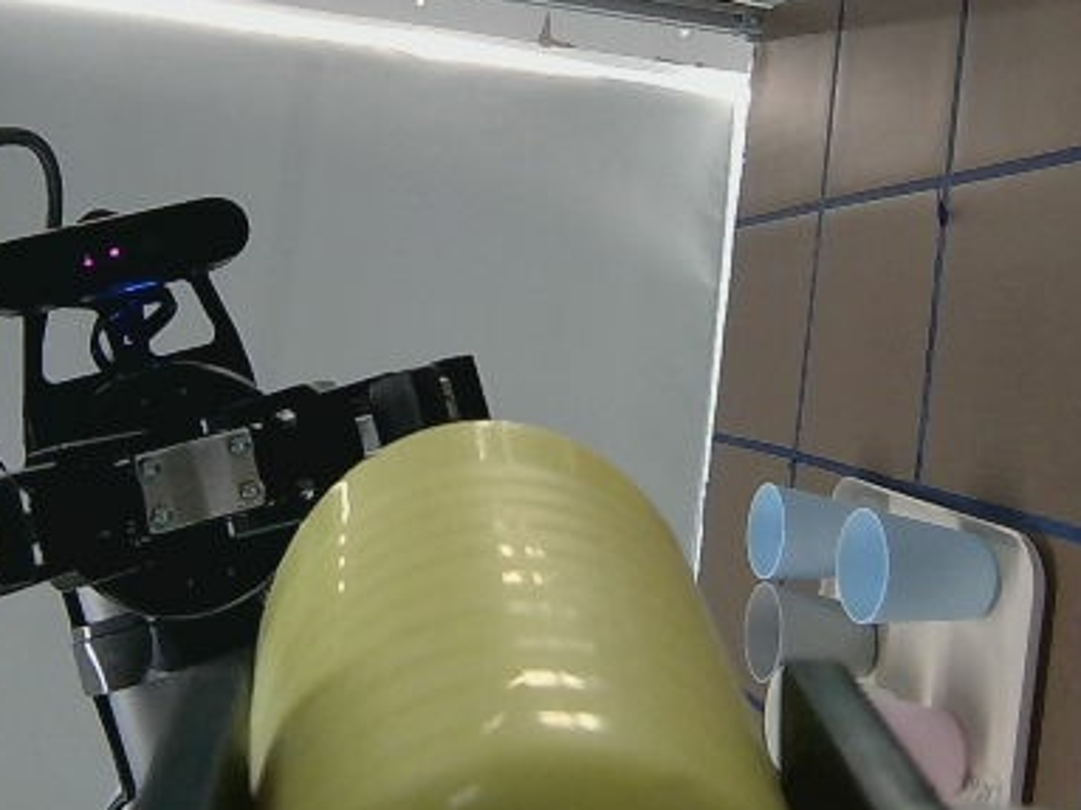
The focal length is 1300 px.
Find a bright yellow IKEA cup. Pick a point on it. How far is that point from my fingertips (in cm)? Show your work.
Where the fingertips would meet: pixel (516, 742), depth ≈ 16.0 cm
Bright yellow IKEA cup: pixel (503, 740), depth ≈ 11.5 cm
Ahead = object depth - fingertip depth = 11.5 - 16.0 = -4.5 cm
Right of the fingertips ≈ -0.4 cm
Down from the fingertips ≈ -1.7 cm
Total distance = √(ahead² + right² + down²) = √((-4.5)² + (-0.4)² + (-1.7)²) = 4.8 cm
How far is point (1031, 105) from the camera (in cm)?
90.3
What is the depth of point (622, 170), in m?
2.166
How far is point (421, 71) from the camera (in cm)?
213.6
